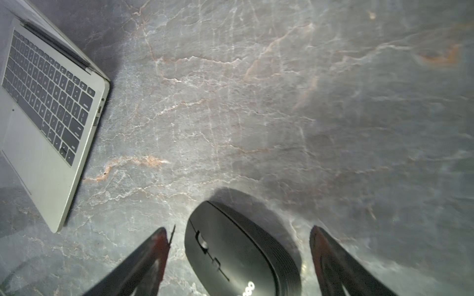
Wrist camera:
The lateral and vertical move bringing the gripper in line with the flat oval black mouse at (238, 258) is 0.0 cm left and 2.7 cm down.
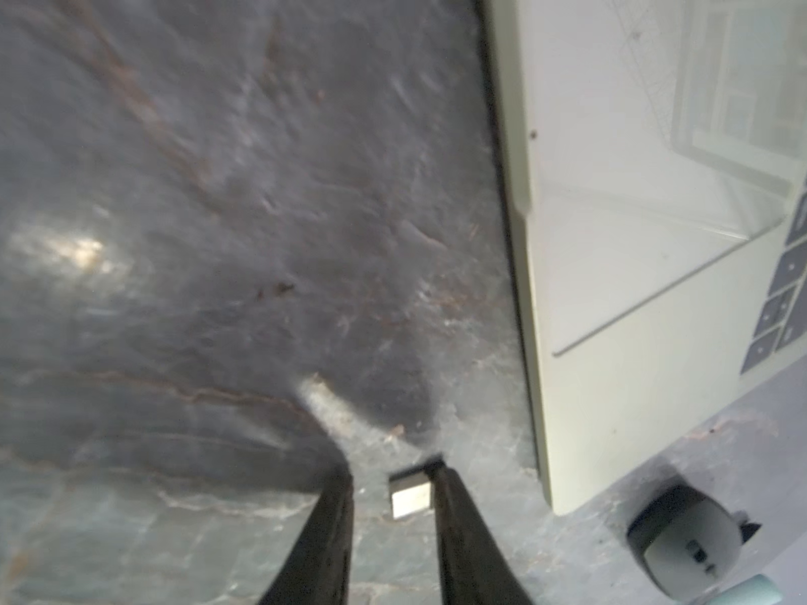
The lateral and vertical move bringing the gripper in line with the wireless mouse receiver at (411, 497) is 0.8 cm right and 1.6 cm down.
